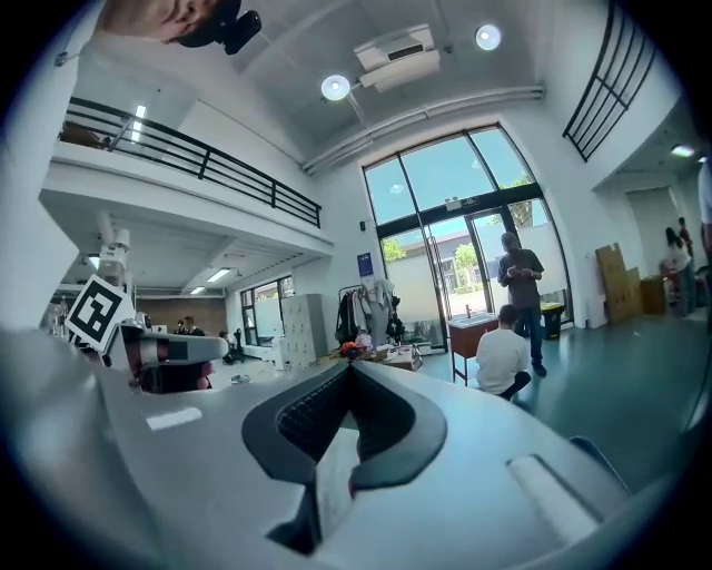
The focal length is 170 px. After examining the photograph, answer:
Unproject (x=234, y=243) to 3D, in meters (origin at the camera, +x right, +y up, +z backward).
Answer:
(-1.865, 0.579, -2.298)

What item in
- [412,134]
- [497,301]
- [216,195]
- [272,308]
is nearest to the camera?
[216,195]

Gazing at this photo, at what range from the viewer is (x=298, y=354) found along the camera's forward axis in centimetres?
344.4

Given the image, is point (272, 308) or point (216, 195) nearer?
point (216, 195)

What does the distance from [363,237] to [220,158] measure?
288.2 centimetres

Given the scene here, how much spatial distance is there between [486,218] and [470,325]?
2216 millimetres

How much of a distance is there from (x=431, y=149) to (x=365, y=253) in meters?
2.790

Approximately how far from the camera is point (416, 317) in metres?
3.061

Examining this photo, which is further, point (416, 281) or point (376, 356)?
point (416, 281)

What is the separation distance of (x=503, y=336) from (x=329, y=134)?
5.347 m

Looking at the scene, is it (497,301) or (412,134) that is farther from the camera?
(412,134)

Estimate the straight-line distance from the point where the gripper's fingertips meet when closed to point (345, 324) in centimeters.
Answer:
289.5

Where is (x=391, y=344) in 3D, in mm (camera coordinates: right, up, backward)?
(615, -1042, -2581)

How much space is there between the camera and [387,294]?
9.009 ft

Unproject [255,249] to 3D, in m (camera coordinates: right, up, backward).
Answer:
(-2.048, 0.633, -3.223)

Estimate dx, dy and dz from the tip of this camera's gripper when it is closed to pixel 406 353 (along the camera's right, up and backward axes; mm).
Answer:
(675, -860, -1836)

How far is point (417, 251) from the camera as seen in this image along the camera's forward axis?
311.6cm

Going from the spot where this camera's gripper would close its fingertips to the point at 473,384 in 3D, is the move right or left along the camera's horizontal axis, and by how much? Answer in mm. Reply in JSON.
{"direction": "right", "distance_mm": 1404}

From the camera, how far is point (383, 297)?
272.9cm

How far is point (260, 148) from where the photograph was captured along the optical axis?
2.635 metres

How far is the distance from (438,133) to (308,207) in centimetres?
335.9

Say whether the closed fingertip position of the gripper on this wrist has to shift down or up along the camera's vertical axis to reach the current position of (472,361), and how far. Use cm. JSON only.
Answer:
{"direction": "down", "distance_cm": 96.6}

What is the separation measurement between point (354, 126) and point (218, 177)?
11.383 feet

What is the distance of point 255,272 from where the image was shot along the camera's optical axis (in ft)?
15.900

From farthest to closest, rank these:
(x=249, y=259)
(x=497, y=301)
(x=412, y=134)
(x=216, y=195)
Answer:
(x=249, y=259) → (x=412, y=134) → (x=497, y=301) → (x=216, y=195)

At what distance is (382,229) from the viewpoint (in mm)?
3421

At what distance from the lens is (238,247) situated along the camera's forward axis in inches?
114.24
